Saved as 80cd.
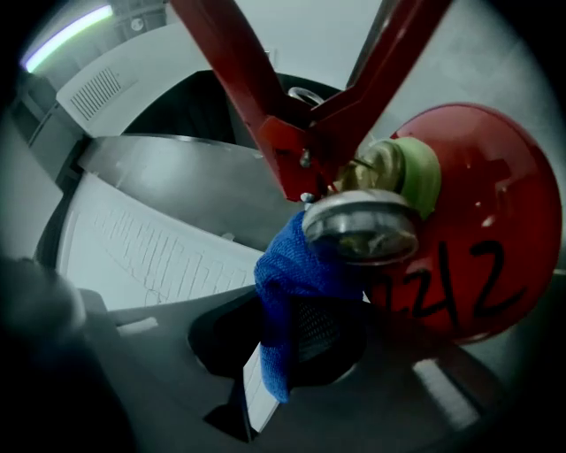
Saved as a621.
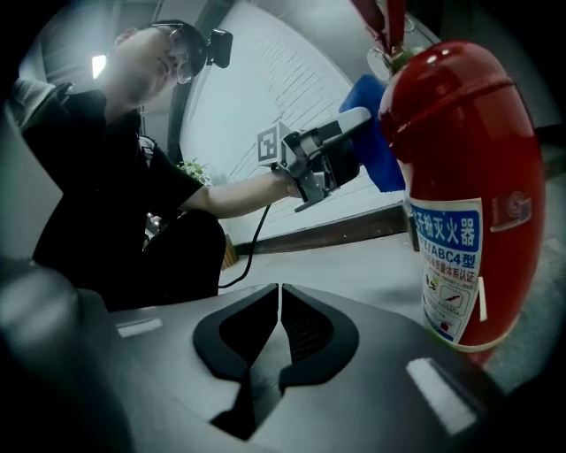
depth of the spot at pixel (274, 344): 325 millimetres
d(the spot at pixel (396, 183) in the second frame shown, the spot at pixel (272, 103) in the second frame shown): 1086 millimetres
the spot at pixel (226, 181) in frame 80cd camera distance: 488 millimetres
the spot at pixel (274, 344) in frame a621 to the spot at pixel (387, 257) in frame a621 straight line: 541 millimetres
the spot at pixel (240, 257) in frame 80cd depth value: 648 millimetres
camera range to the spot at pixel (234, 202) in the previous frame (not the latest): 470 millimetres
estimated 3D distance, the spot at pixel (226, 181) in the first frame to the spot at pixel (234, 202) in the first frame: 96 millimetres
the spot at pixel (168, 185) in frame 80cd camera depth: 458 millimetres
